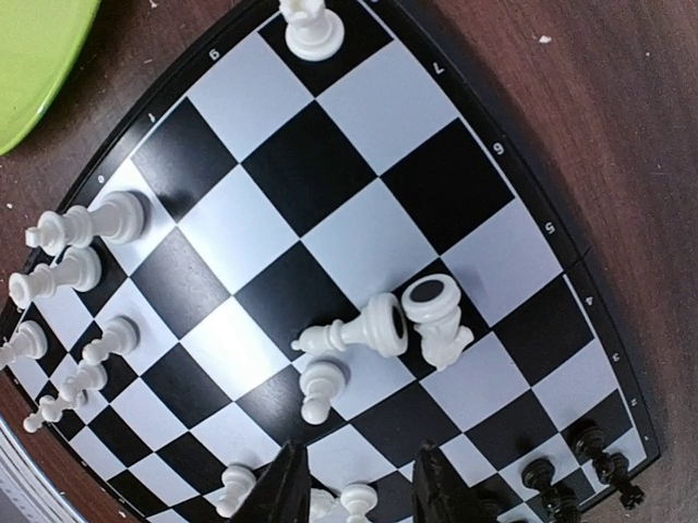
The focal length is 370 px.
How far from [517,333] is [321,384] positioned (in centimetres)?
7.0

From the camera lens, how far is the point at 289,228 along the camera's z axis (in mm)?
116

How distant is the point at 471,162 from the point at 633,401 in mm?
130

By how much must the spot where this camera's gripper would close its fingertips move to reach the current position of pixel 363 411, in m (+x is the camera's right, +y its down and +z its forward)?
(0.002, 0.002, 0.037)

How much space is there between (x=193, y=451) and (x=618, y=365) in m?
0.187

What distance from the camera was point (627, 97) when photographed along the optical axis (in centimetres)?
11.3

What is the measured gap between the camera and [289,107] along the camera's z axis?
0.354 feet

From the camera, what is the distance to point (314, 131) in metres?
0.109

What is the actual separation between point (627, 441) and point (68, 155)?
0.976ft

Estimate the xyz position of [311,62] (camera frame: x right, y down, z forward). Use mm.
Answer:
(-14, -61, 104)

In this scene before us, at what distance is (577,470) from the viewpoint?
5.26 inches

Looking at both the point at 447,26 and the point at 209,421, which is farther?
the point at 209,421

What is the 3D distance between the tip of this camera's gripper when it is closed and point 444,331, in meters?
0.045

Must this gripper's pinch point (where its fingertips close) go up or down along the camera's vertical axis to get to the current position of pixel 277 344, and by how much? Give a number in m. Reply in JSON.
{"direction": "up", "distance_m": 0.024}

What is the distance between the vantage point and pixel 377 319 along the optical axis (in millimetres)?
104

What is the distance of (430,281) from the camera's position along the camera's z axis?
11.2 cm

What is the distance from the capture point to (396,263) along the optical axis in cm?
11.7

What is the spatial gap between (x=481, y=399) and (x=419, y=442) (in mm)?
30

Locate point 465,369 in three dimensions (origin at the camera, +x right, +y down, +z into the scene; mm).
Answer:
(39, 40, 124)

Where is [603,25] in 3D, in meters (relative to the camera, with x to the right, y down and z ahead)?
(0.102, -0.096, 0.107)

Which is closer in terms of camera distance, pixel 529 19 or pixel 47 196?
pixel 529 19

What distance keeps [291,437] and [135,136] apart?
128mm

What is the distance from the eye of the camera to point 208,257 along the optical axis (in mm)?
120

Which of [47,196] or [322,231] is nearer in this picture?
[322,231]

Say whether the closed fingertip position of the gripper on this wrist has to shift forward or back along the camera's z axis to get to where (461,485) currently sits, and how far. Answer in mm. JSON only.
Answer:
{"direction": "back", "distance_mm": 26}
